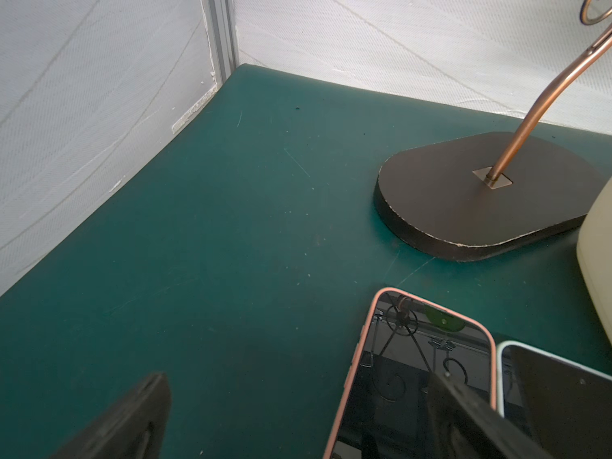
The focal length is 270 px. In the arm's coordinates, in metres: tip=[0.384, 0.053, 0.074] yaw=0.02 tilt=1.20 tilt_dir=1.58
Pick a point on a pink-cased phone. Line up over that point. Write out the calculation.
Pink-cased phone: pixel (386, 289)
Where the gripper would land: (296, 426)
Gap right in the image ≈ 0.061 m
Gap up in the image ≈ 0.073 m
Image right, in the arm's axes = (cos(yaw), sin(yaw)) = (cos(0.02), sin(0.02)) = (1.000, 0.020)
Image up, in the arm's axes = (-sin(yaw), cos(yaw)) = (-0.020, 1.000)
Move = gap right · image right + gap up · image up = 0.061 · (1.000, 0.020) + 0.073 · (-0.020, 1.000) = (0.060, 0.074) m
New position = tip + move = (0.384, 0.053) + (0.060, 0.074) = (0.444, 0.127) m
Distance to move = √(0.060² + 0.074²) = 0.095 m
Lined up before the move (within 0.02 m)? 0.095 ≥ 0.02, so no
